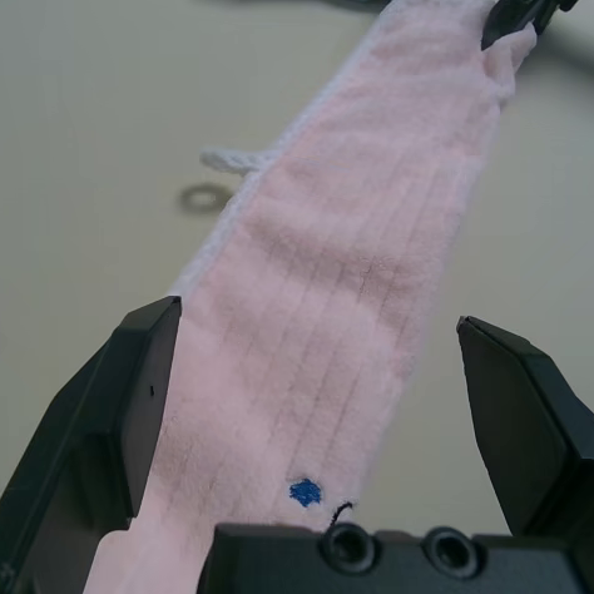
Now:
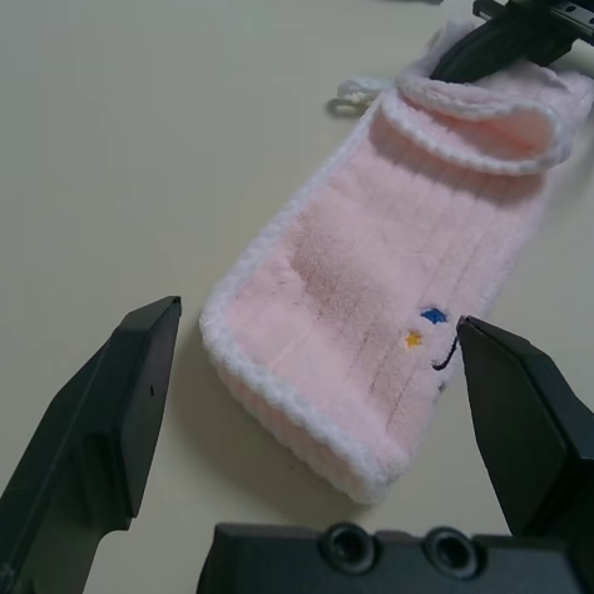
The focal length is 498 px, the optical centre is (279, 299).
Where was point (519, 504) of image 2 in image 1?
on the gripper
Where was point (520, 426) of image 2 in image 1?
on the gripper
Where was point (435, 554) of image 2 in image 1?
on the gripper
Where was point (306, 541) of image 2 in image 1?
on the gripper
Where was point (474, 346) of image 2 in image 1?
on the gripper
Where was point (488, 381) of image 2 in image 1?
on the gripper
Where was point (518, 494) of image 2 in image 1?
on the gripper
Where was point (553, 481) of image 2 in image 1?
on the gripper
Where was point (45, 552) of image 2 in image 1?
on the gripper
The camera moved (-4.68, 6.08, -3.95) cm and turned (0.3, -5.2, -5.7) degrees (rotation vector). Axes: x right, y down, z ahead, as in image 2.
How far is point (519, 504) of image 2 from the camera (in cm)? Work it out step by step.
Same point in image 1: it moves with the camera, so can't triangulate
Estimated depth ~ 9.0 cm
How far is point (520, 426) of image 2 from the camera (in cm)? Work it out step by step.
Same point in image 1: it moves with the camera, so can't triangulate
Estimated depth ~ 9.2 cm
